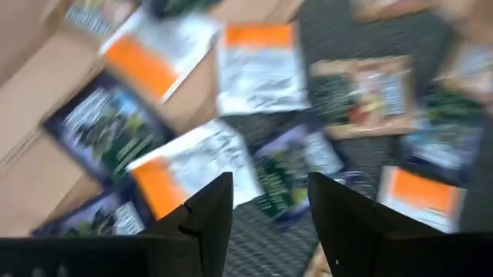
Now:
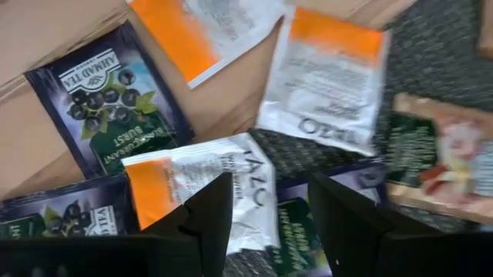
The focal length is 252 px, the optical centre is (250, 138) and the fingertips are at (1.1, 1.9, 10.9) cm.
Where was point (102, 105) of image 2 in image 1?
[102, 132]
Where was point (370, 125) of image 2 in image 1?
[300, 88]
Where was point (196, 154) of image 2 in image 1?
[180, 146]
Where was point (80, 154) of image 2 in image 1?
[94, 171]
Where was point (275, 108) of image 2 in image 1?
[228, 96]
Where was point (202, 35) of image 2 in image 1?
[163, 61]
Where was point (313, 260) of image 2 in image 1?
[293, 198]
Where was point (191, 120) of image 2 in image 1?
[171, 123]
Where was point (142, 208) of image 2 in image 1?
[154, 197]
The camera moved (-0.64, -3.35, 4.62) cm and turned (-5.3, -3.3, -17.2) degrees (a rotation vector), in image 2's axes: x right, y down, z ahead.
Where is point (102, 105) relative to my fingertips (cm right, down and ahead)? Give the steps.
Match in image 1: (102, 132)
Lens distortion: small
Corrected for the turn = (102, 132) rotated by (5.3, 3.3, 17.2) degrees = (130, 69)
Parallax in y = 69 - 105 = -36 px
Pixels from centre = 69 - 138 = -69 px
Depth = (focal length × move down - pixels from centre × move ahead) / parallax = (252 × (-3.35) - (-69) × 4.62) / (-36) = (-844.2 - (-318.78)) / (-36) = -525.42 / (-36) = 14.6 cm
Right of the camera = (x - centre x) × depth / focal length = (102 - 250) × 14.6 / 252 = -8.6 cm
Down from the camera = (y - centre y) × depth / focal length = (105 - 138) × 14.6 / 252 = -1.9 cm
From the fingertips = (right, down, depth) - fingertips = (-8.6, -1.9, 14.6) - (1.1, 1.9, 10.9) = (-9.7, -3.8, 3.7) cm
Between the fingers? no
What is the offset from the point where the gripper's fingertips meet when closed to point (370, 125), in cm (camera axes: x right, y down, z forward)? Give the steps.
Match in image 1: (300, 88)
Lens distortion: small
Corrected for the turn = (300, 88) rotated by (5.3, 3.3, 17.2) degrees = (333, 83)
Parallax in y = 83 - 125 = -42 px
Pixels from centre = 83 - 138 = -55 px
Depth = (focal length × move down - pixels from centre × move ahead) / parallax = (252 × (-3.35) - (-55) × 4.62) / (-42) = (-844.2 - (-254.1)) / (-42) = -590.1 / (-42) = 14.1 cm
Right of the camera = (x - centre x) × depth / focal length = (370 - 250) × 14.1 / 252 = 6.7 cm
Down from the camera = (y - centre y) × depth / focal length = (125 - 138) × 14.1 / 252 = -0.7 cm
From the fingertips = (right, down, depth) - fingertips = (6.7, -0.7, 14.1) - (1.1, 1.9, 10.9) = (5.6, -2.6, 3.2) cm
Between the fingers? no
